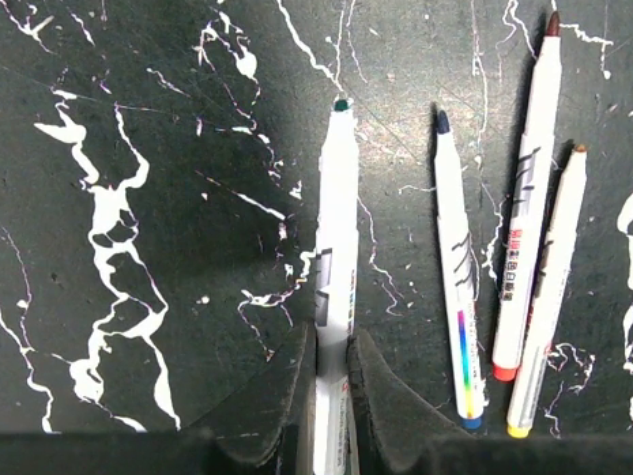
1. Which of these two is further from the camera: the surface at (74, 23), the surface at (298, 444)?
surface at (74, 23)
2. Tell which is farther away: the surface at (369, 351) or the surface at (580, 36).
surface at (580, 36)
3. What depth would a depth sensor at the camera report for the surface at (419, 68), in centimetres? Leave out the unit.
16.2
4. In terms of depth, which comes first from the camera: the surface at (55, 166) or the surface at (255, 317)?
surface at (55, 166)
